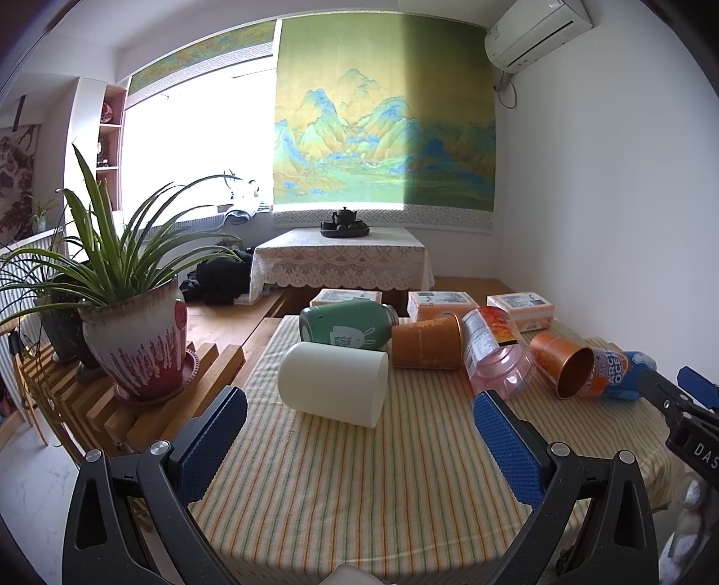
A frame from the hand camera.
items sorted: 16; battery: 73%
(1) Do you think the spot at x=410, y=538 or the spot at x=388, y=510 is closer to the camera?
Solution: spot at x=410, y=538
(2) Depth reading at the spot at x=232, y=368? I need it in cm. A rough figure will do. Leave out the unit.
Solution: 39
(3) Of the two, the red-and-white ceramic pot at x=135, y=342 and the spot at x=214, y=502, which one is farther back?
Solution: red-and-white ceramic pot at x=135, y=342
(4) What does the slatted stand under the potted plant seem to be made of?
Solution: It seems to be made of wood.
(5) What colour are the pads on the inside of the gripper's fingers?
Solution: Dark blue
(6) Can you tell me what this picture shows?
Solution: A robot gripper faces a striped-cloth table with cups, bottles and boxes lying on it, in a bright room with a potted plant and a landscape-painted blind.
(7) How far is the spot at x=453, y=132 from me, looking through this camera? I need it in cm. A rough figure will do. Leave out the unit.
Solution: 143
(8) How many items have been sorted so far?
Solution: 16 items
